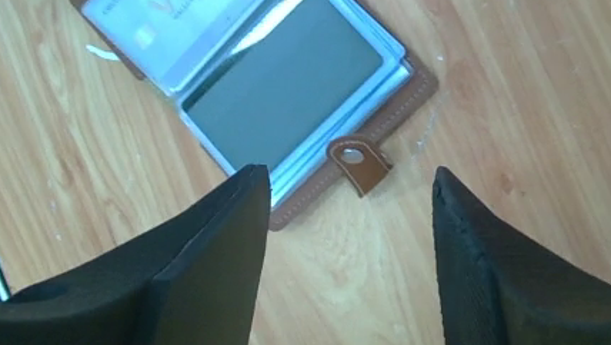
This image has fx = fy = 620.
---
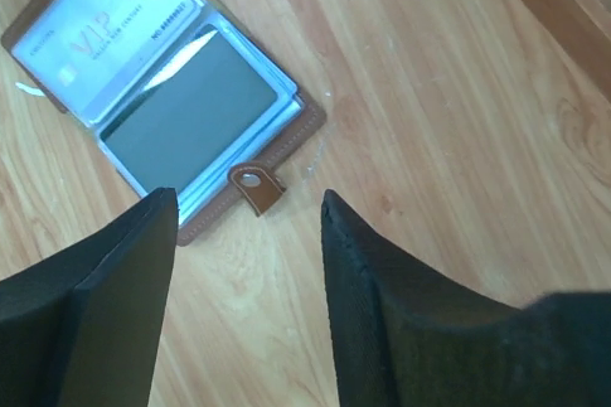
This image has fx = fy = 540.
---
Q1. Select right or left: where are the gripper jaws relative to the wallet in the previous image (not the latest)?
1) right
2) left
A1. 1

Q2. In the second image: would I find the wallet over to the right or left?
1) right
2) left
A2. 2

